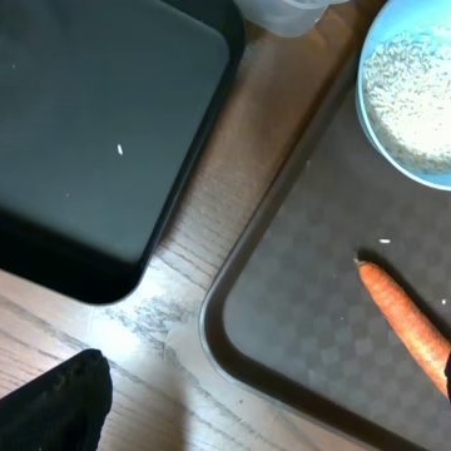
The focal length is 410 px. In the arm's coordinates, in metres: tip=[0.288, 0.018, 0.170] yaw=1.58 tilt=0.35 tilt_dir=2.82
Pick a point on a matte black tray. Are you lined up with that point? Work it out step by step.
Matte black tray: at (36, 125)
Spot straight below the gripper: (244, 244)
Offset right in the picture ≈ -0.127 m
Offset up in the picture ≈ 0.075 m
Picture right, in the arm's axes = (cos(yaw), sin(yaw)) = (cos(1.58), sin(1.58)) = (-0.009, 1.000)
Picture up, in the arm's axes = (-sin(yaw), cos(yaw)) = (-1.000, -0.009)
Move = offset right × picture right + offset up × picture up = -0.127 × (-0.009, 1.000) + 0.075 × (-1.000, -0.009) = (-0.074, -0.128) m
Goal = tip + move = (0.288, 0.018) + (-0.074, -0.128) = (0.214, -0.110) m
Distance to move = √((-0.074)² + (-0.128)²) = 0.148 m
Lined up (within 0.02 m)? 0.148 ≥ 0.02, so no
